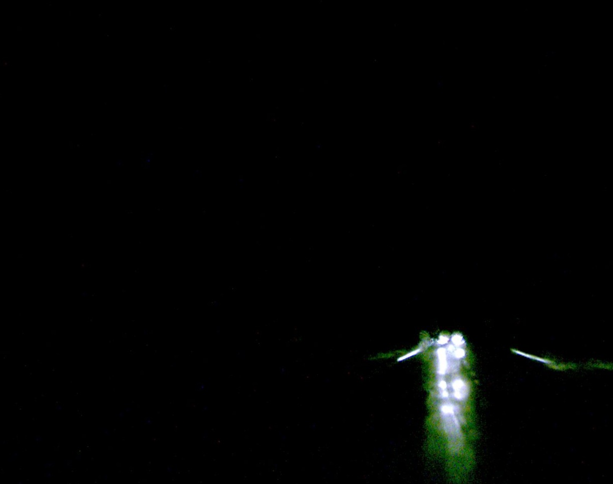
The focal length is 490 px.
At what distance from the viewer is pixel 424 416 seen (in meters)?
8.93

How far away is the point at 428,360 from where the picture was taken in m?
27.4

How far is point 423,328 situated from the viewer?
70399mm

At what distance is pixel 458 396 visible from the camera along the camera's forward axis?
11.7 m

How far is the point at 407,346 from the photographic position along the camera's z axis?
4544cm

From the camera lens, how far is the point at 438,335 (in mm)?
72749

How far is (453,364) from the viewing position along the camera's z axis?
76.5ft
